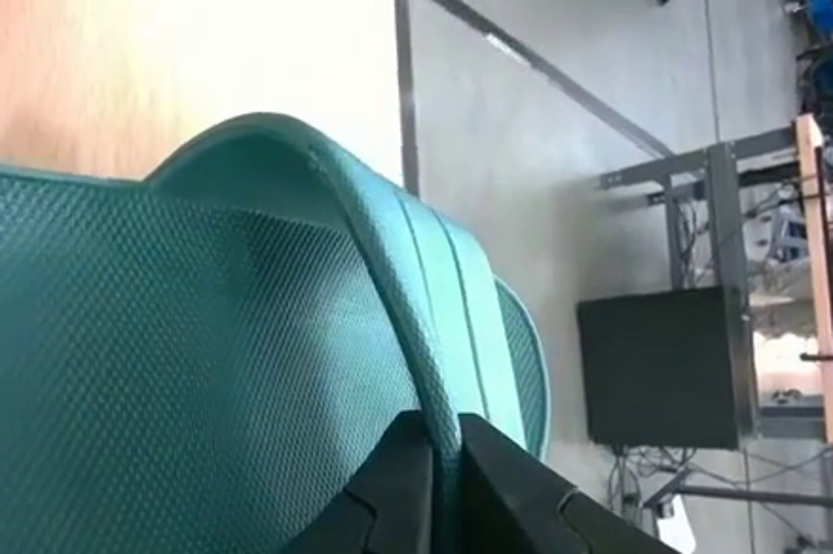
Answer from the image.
Depth aside, aligning with the dotted footbed at (76, 355) needs a move of 6.6 centimetres left and 1.4 centimetres up.
